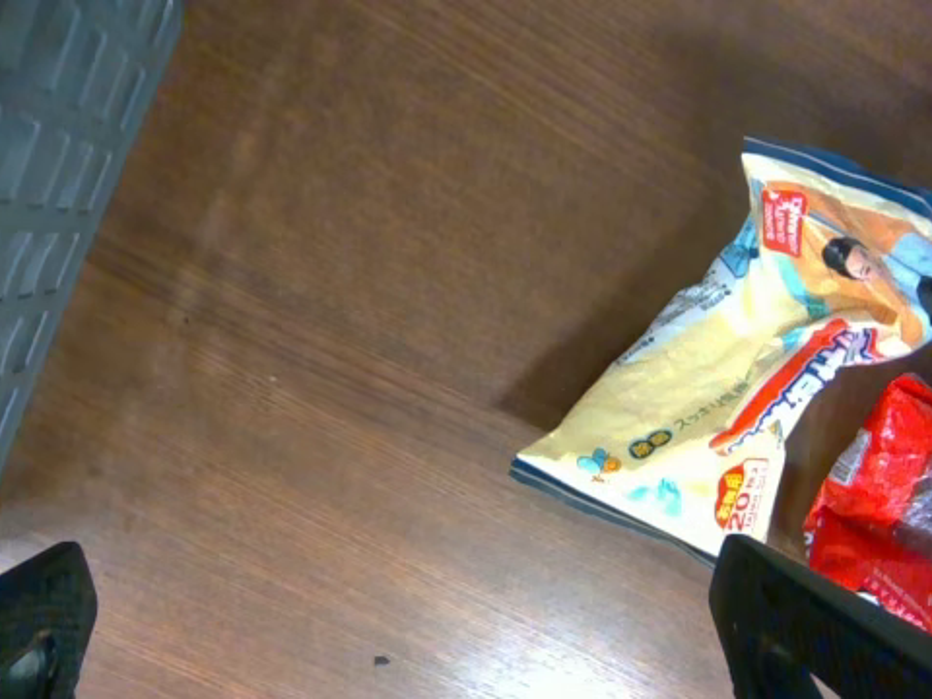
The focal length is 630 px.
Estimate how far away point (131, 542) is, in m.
0.326
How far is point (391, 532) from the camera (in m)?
0.328
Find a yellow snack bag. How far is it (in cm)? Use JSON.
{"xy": [853, 272], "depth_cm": 23.5}
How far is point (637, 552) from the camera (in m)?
0.333
